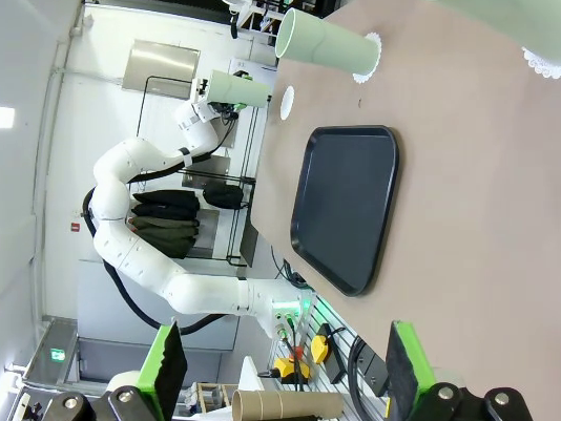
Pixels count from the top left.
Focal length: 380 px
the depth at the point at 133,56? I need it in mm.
3810 millimeters
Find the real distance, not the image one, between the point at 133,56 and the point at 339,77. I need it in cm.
383.8 centimeters
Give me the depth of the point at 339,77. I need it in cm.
73.1 centimeters
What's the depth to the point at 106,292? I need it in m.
4.046 meters
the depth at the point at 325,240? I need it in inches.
27.4 inches
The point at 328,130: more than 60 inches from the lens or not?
No
